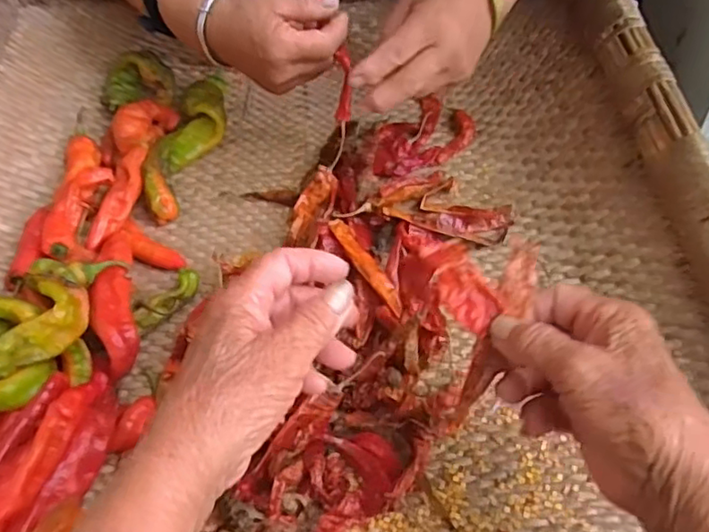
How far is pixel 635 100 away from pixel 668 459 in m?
0.319

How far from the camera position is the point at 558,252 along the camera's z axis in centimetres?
48.1

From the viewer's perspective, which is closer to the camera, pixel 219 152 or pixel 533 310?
pixel 533 310

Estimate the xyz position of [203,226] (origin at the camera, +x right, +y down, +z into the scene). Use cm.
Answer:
(-13.0, -3.4, 53.0)

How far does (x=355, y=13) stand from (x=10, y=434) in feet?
1.601

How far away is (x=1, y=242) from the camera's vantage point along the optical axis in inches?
19.47

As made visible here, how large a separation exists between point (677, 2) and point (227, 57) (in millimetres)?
598

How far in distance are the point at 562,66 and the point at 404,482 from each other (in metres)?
0.390

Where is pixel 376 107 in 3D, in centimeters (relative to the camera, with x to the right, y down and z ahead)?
(1.6, -11.5, 44.1)

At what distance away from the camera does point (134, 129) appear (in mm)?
551

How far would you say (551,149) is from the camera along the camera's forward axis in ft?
1.725

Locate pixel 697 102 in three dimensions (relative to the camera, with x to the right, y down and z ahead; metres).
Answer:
(0.395, -0.188, 0.694)

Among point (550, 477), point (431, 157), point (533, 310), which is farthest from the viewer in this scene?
point (431, 157)

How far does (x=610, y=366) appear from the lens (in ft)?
0.850

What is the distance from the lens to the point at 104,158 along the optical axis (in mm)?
563

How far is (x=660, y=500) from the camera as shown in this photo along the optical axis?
24.2 cm

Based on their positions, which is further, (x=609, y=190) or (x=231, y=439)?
(x=609, y=190)

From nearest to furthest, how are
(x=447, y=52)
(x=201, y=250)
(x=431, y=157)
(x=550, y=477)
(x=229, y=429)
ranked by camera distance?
(x=229, y=429) → (x=550, y=477) → (x=447, y=52) → (x=201, y=250) → (x=431, y=157)

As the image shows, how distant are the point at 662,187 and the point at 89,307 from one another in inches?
16.36

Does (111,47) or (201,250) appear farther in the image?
(111,47)

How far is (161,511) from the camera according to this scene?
9.58 inches

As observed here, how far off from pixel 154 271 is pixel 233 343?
0.259 m

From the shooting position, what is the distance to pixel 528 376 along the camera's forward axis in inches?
12.53
